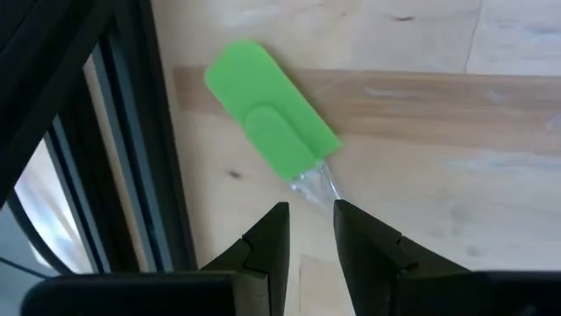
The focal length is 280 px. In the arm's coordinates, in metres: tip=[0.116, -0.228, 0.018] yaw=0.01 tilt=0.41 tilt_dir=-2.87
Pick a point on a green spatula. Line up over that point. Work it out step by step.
Green spatula: pixel (272, 123)
Where the gripper would land: (330, 173)
Offset right in the image ≈ -0.030 m
Offset up in the image ≈ 0.022 m
Image right, in the arm's axes = (cos(yaw), sin(yaw)) = (cos(0.01), sin(0.01)) = (1.000, 0.010)
Image up, in the arm's axes = (-sin(yaw), cos(yaw)) = (-0.010, 1.000)
Move = offset right × image right + offset up × image up = -0.030 × (1.000, 0.010) + 0.022 × (-0.010, 1.000) = (-0.030, 0.022) m
New position = tip + move = (0.116, -0.228) + (-0.030, 0.022) = (0.086, -0.206) m
Distance to move = √((-0.030)² + 0.022²) = 0.037 m
Already lined up (within 0.02 m)? 0.037 ≥ 0.02, so no
